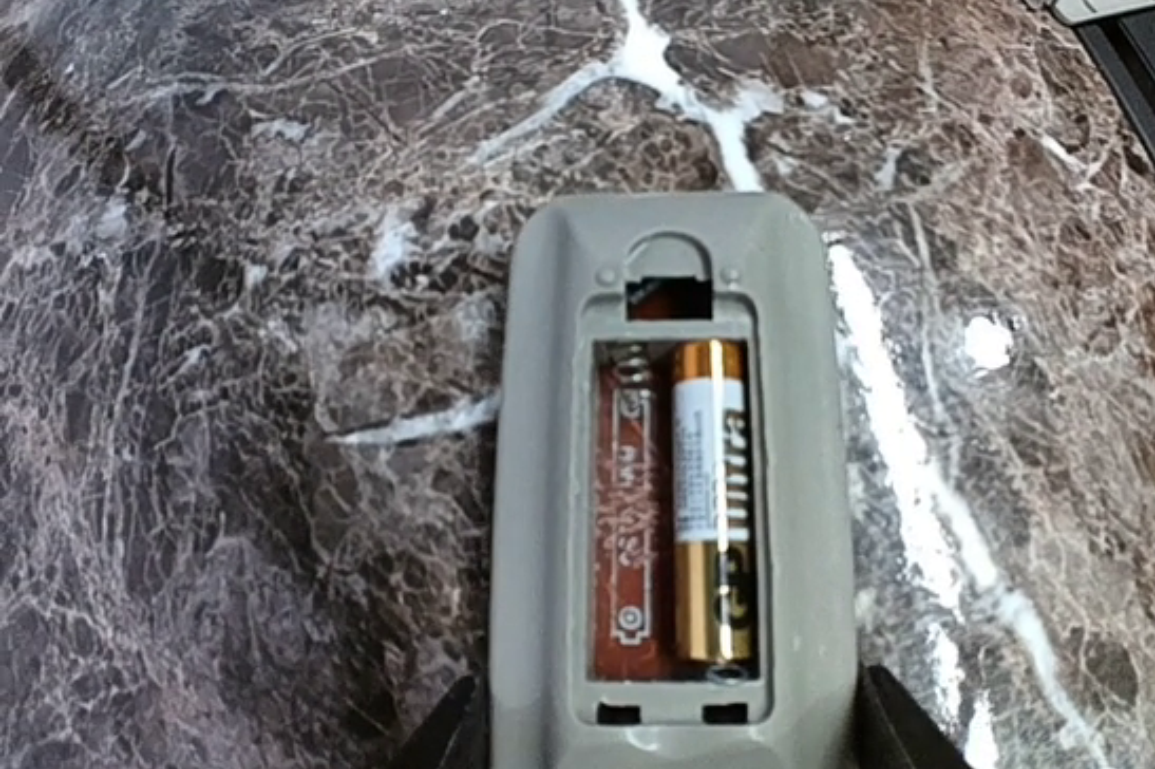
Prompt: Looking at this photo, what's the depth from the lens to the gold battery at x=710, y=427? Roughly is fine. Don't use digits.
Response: nine centimetres

